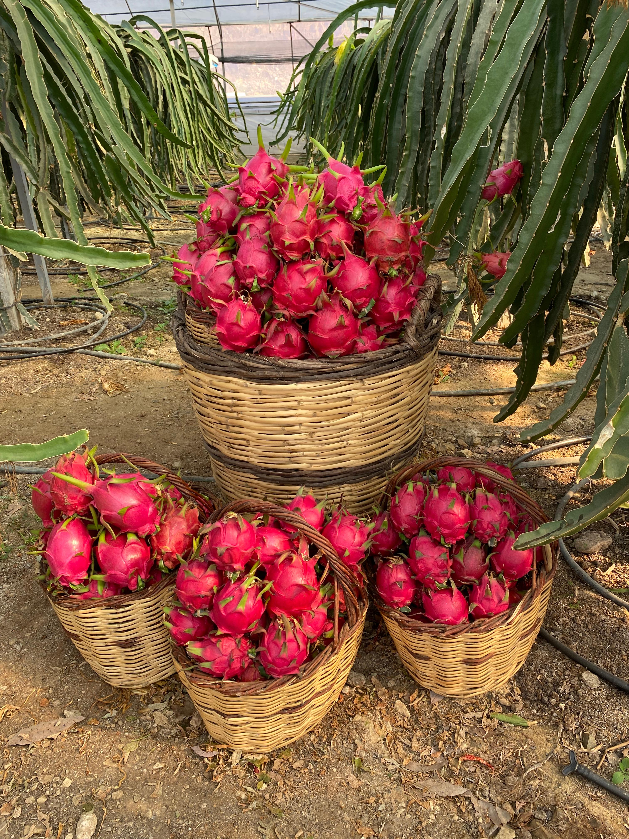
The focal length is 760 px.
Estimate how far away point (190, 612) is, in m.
1.31
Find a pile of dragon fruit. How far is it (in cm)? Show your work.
Pixel: (303, 260)
Edges: (182, 247), (424, 275)
Size in pixels = √((424 - 182)² + (275 - 247)²) = 244 px
Actual size ≈ 46.4 cm
Distance = focal length · actual size / size in pixels = 760 · 46.4 / 244 = 144.5 cm
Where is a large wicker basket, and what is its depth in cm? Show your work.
Pixel: (313, 411)
Edges: (199, 424), (429, 396)
Size in pixels = √((429 - 199)² + (424 - 396)²) = 232 px
Actual size ≈ 46.2 cm
Distance = focal length · actual size / size in pixels = 760 · 46.2 / 232 = 151.3 cm
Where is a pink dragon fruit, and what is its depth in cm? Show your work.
Pixel: (294, 224)
Edges: (289, 260), (299, 189)
Size in pixels = √((299 - 289)² + (260 - 189)²) = 72 px
Actual size ≈ 13.2 cm
Distance = focal length · actual size / size in pixels = 760 · 13.2 / 72 = 139.3 cm
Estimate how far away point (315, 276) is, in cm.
139.9
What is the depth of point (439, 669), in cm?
139.8
